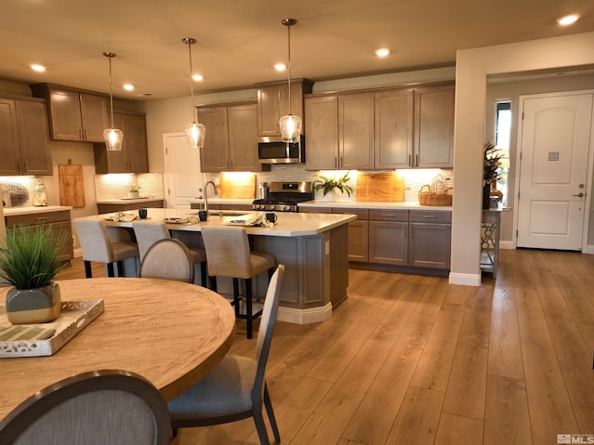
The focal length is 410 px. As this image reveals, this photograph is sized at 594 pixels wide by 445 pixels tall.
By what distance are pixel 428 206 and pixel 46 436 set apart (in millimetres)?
4661

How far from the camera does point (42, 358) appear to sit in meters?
1.26

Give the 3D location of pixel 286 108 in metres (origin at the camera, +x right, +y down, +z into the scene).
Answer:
(-0.14, -1.61, 5.75)

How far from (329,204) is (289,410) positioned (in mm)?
3470

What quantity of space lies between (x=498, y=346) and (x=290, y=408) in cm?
168

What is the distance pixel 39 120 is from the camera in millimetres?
5555

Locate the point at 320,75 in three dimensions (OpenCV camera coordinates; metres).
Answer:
(0.31, -1.98, 5.49)

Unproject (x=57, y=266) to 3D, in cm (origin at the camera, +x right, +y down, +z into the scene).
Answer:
(-89, 16, 151)

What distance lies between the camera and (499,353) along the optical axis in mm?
2867

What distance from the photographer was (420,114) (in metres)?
5.05

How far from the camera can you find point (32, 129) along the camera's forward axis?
5.47 meters

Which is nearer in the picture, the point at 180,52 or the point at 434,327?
the point at 434,327

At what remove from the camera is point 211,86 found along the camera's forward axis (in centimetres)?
615

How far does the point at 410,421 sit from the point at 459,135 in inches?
126

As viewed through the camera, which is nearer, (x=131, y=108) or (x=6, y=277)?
(x=6, y=277)

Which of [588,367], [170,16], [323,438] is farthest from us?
[170,16]

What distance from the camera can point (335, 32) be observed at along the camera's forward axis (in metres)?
3.74

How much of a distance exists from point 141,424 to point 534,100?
681cm

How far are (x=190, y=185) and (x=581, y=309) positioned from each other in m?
5.74

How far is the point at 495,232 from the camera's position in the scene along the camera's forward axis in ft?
15.0

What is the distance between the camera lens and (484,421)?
211 cm

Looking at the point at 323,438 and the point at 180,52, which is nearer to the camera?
the point at 323,438

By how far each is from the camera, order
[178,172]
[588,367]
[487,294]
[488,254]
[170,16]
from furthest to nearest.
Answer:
[178,172], [488,254], [487,294], [170,16], [588,367]
